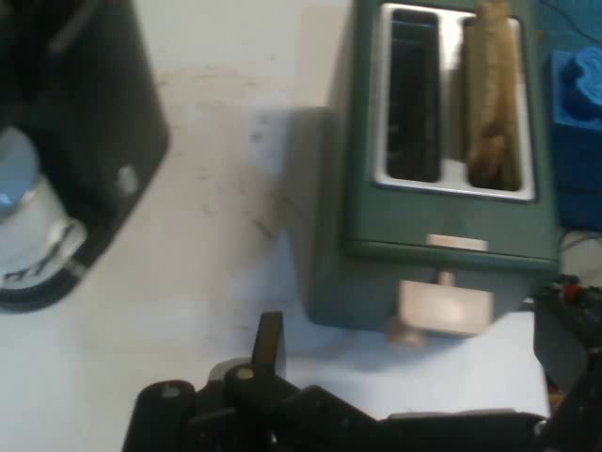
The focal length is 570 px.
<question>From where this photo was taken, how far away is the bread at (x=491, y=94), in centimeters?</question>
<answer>30.0 centimeters</answer>
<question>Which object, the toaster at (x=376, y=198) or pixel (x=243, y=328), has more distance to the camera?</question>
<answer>pixel (x=243, y=328)</answer>
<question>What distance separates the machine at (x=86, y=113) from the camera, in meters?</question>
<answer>0.350 meters</answer>
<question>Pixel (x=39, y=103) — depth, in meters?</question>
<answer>0.325 meters</answer>
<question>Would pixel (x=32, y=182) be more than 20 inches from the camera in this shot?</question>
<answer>no</answer>
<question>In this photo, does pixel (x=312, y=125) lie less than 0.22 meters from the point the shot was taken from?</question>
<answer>no</answer>
